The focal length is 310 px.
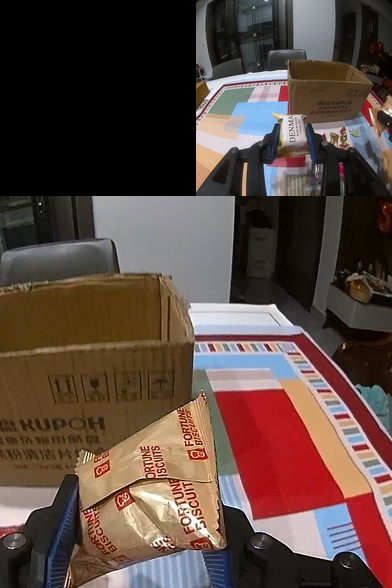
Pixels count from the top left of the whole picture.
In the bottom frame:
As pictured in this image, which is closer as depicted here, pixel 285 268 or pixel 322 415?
pixel 322 415

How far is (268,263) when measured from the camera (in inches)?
128.46

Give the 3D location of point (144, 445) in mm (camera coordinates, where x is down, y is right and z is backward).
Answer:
(18, -17, -101)

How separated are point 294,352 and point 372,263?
2.273 m

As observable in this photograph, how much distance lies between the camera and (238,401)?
38.6cm

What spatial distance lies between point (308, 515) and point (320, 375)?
0.252 m

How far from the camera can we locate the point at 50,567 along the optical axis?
0.198 feet

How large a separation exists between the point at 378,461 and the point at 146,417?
277 mm

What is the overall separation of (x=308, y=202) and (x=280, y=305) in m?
1.050

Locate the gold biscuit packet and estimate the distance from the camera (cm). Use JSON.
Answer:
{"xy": [158, 485], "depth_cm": 8.8}

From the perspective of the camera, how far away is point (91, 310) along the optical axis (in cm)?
30.1

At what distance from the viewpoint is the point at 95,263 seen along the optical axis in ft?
2.565

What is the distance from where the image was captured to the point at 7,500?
236 mm

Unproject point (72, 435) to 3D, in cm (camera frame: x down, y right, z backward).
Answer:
(3.3, -9.0, -21.6)

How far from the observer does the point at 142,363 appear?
18.7cm

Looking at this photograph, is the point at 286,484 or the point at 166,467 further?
the point at 286,484

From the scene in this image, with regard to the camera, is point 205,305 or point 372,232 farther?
point 372,232

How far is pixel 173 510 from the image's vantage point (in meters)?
0.081
